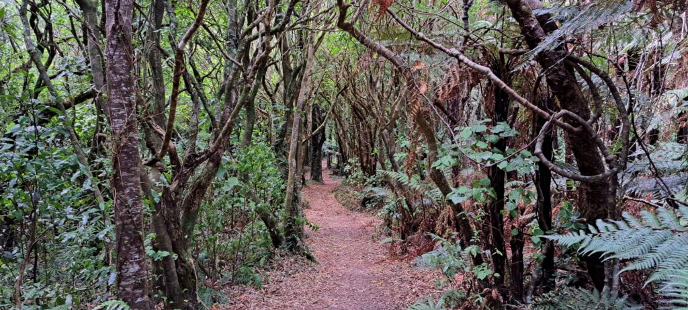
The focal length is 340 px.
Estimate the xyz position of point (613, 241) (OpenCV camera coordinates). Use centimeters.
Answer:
(146, 47, 182)

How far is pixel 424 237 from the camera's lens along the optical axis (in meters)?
6.76

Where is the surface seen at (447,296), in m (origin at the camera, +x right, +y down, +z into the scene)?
(1.19, 1.62, 3.85)

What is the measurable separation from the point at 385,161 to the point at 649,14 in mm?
11455

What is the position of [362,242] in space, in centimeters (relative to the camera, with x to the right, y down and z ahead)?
(49, 232, 891)

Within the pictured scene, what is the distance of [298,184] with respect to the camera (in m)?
7.78

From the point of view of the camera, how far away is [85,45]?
219 inches

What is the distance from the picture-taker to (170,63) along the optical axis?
15.4 ft

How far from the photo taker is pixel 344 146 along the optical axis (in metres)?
19.8

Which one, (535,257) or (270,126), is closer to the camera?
(535,257)

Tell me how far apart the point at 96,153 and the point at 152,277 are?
1773 millimetres

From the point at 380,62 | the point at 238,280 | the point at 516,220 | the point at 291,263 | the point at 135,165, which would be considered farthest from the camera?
the point at 291,263

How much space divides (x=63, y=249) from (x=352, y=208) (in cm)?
1023

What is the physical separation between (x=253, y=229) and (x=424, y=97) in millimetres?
4964

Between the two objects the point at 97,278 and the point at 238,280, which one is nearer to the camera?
the point at 97,278

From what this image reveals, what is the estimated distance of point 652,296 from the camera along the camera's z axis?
2434 mm

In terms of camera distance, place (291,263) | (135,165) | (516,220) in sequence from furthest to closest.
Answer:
(291,263), (516,220), (135,165)

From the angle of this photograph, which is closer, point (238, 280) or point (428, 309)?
point (428, 309)

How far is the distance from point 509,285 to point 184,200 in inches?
155

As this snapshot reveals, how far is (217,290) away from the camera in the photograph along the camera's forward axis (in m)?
5.21

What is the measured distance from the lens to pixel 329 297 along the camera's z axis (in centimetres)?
552

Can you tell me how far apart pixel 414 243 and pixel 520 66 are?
5031 millimetres

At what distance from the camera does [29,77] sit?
451 centimetres
